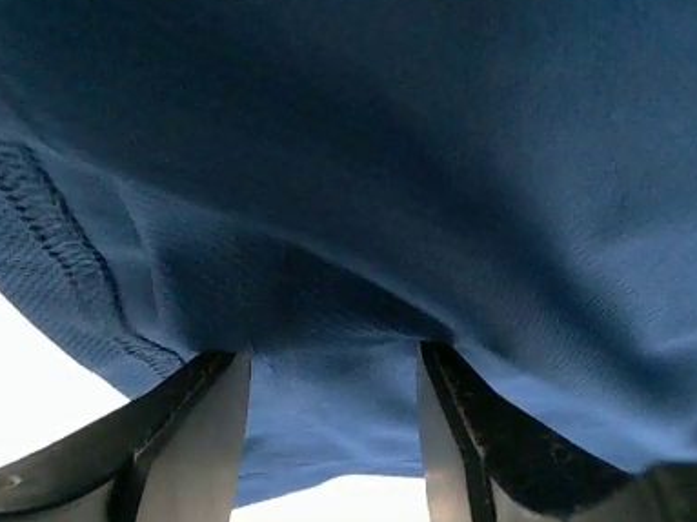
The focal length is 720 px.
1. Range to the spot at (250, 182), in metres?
around 0.103 m
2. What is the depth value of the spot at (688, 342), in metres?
around 0.152 m
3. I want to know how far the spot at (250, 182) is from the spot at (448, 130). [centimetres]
around 2.9 cm
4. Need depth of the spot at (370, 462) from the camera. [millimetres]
around 217 mm
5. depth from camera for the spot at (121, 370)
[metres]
around 0.147 m
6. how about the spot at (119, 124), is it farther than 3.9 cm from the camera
yes
